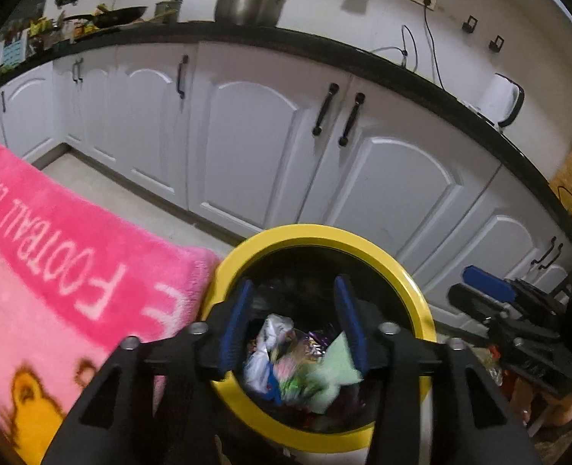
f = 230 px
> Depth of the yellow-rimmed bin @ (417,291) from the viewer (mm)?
272
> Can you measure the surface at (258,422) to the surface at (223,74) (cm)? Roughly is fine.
63
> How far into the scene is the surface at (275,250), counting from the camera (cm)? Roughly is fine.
29
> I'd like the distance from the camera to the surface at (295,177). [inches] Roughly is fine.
23
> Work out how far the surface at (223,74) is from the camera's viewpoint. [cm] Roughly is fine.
46
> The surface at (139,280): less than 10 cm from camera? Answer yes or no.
No.
